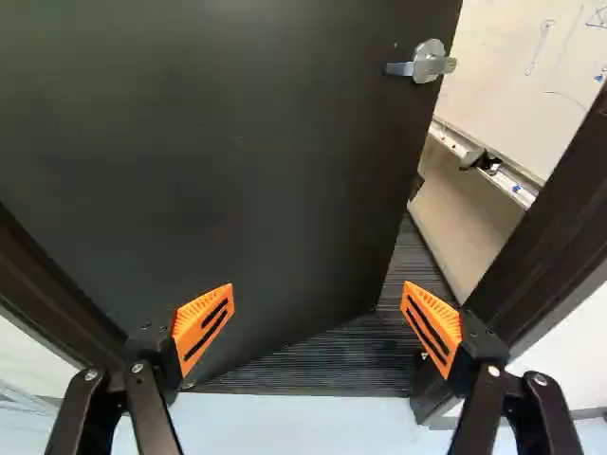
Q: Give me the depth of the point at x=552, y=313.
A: 337 millimetres.
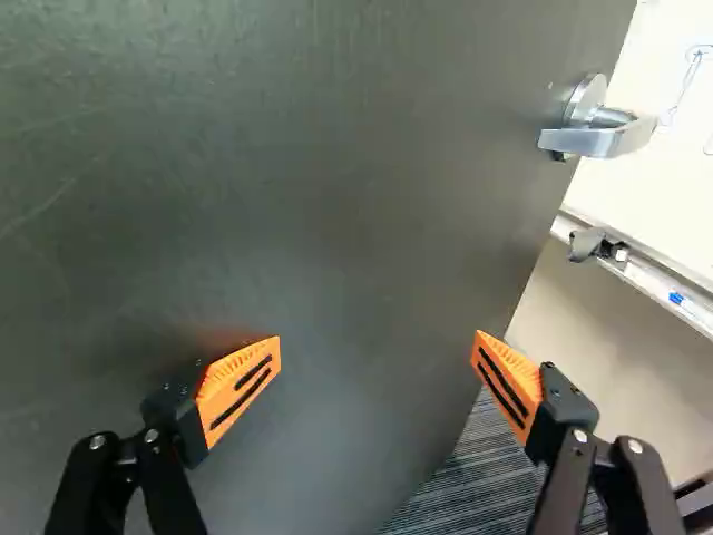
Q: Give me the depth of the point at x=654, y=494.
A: 80 millimetres.
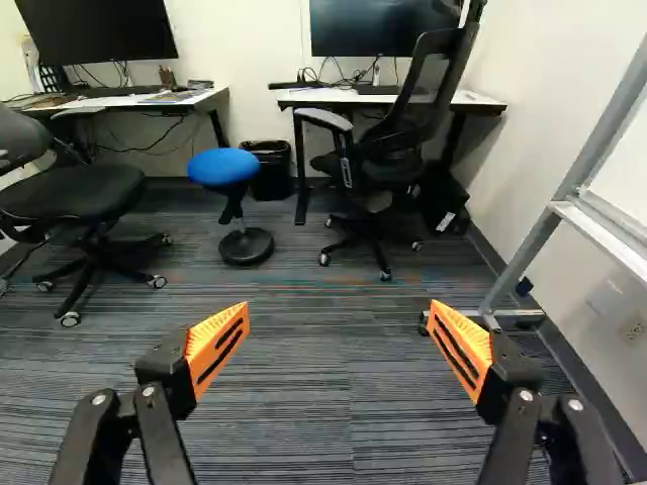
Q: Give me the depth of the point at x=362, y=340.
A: 1084 millimetres.
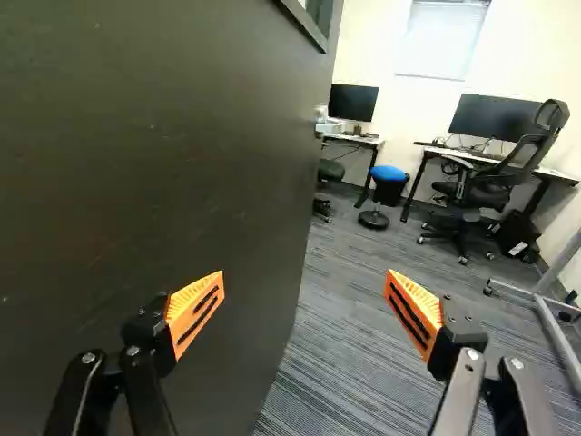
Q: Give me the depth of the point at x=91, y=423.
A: 81 millimetres.
